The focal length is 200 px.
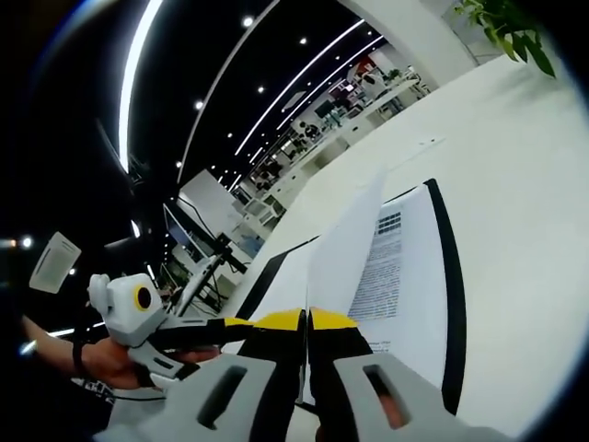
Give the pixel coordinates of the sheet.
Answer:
(345,250)

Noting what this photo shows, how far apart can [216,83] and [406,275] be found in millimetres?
3257

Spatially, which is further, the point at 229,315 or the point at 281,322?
the point at 229,315

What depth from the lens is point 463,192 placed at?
181mm

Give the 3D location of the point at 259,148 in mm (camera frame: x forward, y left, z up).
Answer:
(5561, 1306, 2359)

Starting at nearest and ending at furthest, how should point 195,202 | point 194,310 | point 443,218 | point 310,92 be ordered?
point 443,218, point 194,310, point 195,202, point 310,92

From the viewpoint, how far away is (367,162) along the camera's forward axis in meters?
0.566

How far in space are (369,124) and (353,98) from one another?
268.1 cm

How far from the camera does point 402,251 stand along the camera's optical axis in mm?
199

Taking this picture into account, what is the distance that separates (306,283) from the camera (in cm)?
31.9

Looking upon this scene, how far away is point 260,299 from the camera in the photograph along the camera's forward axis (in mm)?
411

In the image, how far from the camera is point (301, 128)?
5527 mm

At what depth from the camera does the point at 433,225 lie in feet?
0.614

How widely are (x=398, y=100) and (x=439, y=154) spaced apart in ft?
15.307

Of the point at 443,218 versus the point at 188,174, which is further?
the point at 188,174

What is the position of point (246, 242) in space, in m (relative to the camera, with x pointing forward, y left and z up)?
(3.930, 1.152, -0.355)

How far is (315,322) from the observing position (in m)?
0.090

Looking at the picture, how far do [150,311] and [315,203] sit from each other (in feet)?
1.930
